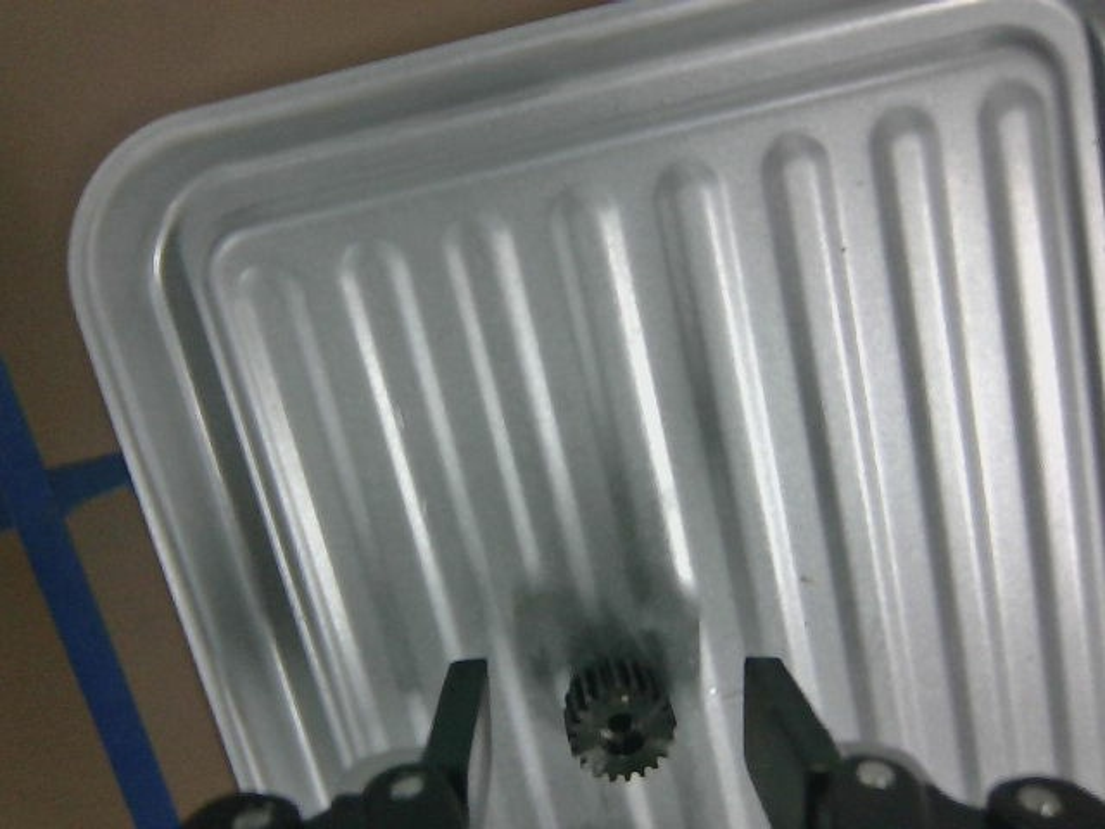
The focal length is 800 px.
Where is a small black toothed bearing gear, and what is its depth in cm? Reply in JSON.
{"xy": [618, 717], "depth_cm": 15.9}
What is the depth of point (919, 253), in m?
0.152
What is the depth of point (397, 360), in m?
0.154
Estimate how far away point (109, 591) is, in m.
0.163
